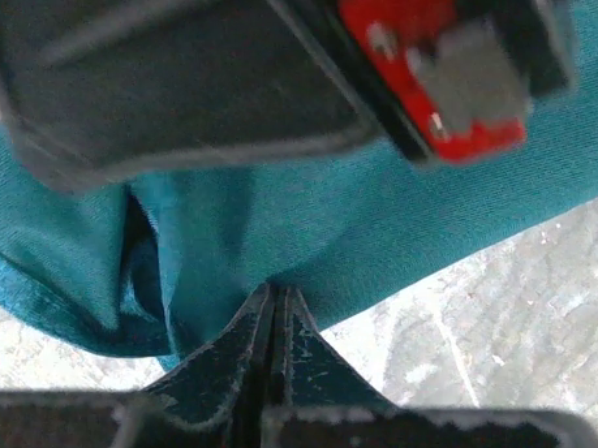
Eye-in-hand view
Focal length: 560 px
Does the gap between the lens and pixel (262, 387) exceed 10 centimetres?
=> No.
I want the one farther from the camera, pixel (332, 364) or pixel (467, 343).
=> pixel (467, 343)
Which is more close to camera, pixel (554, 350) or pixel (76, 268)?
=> pixel (76, 268)
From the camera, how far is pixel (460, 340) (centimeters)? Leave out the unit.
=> 16.3
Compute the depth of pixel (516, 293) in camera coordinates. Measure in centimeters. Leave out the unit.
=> 15.8
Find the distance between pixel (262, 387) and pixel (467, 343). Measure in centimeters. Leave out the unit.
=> 9.7
